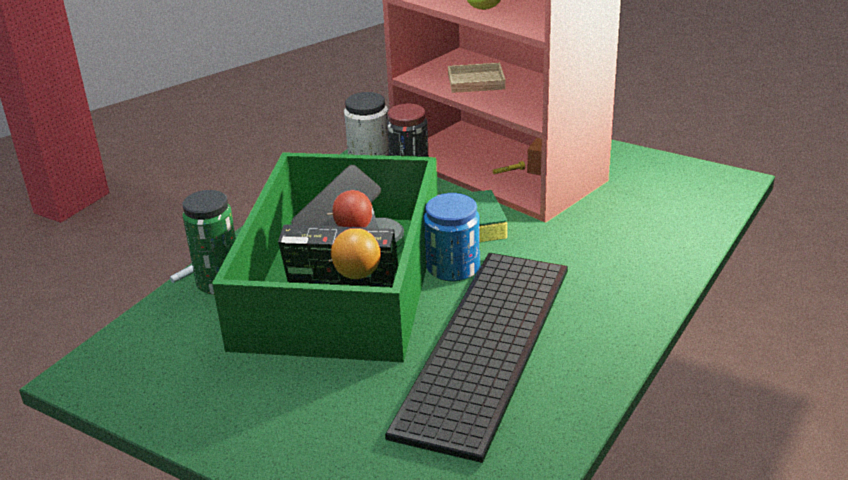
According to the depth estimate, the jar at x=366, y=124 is 1.81 m from the camera.
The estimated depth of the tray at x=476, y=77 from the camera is 1.83 m.
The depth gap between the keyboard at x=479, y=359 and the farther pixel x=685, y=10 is 3.55 m.
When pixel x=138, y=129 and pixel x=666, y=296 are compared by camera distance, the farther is pixel x=138, y=129.
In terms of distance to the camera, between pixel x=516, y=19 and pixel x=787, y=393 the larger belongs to pixel x=787, y=393.
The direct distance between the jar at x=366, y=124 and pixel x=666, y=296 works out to 0.61 m.
